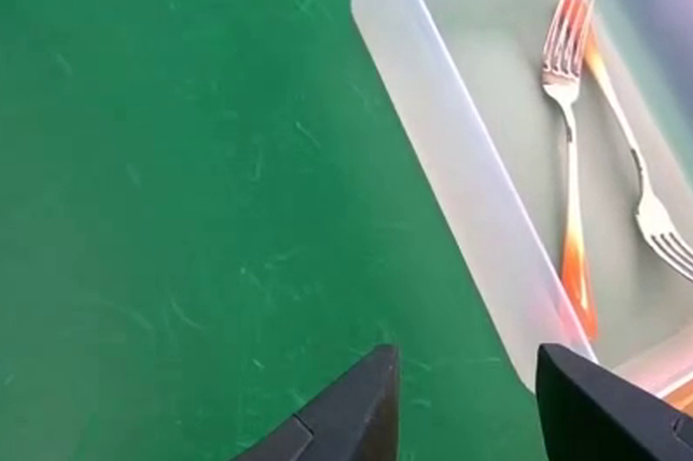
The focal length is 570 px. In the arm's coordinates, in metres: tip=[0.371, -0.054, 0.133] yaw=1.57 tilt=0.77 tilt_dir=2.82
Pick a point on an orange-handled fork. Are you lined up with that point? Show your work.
Orange-handled fork: pixel (567, 35)
Going straight down, the gripper lands at: (356, 438)
Error right in the image: about 0.117 m
Error up in the image: about 0.240 m
Image right, in the arm's axes = (cos(yaw), sin(yaw)) = (cos(1.57), sin(1.57)) = (0.001, 1.000)
Image up, in the arm's axes = (-sin(yaw), cos(yaw)) = (-1.000, 0.001)
Move = error right * image right + error up * image up = 0.117 * (0.001, 1.000) + 0.240 * (-1.000, 0.001) = (-0.240, 0.117) m
Target = tip + move = (0.371, -0.054) + (-0.240, 0.117) = (0.131, 0.063) m
Length of the move = sqrt((-0.240)^2 + 0.117^2) = 0.267 m
Lined up (within 0.02 m)? 0.267 >= 0.02, so no
